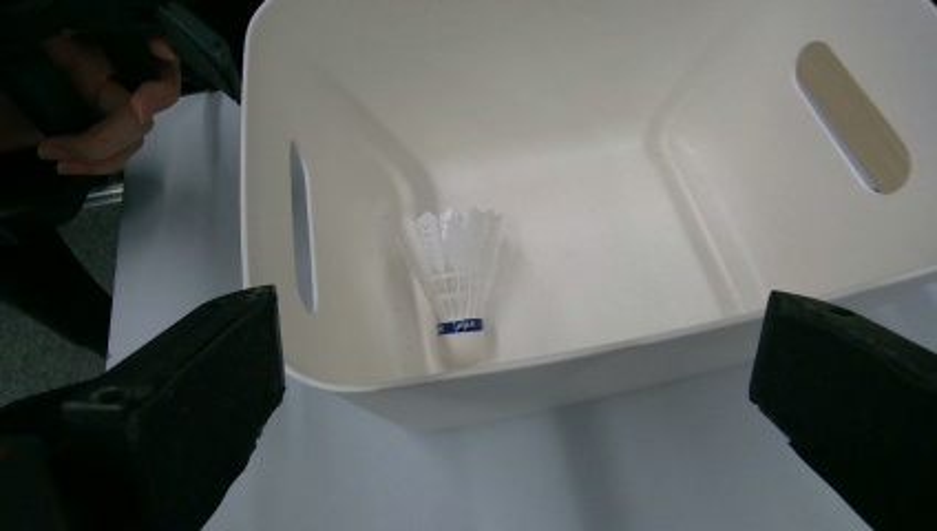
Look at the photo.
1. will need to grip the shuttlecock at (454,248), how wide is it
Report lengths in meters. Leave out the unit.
0.042
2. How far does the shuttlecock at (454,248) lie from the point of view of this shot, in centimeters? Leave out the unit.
25.9
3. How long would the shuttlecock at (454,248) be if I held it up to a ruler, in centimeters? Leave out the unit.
7.3
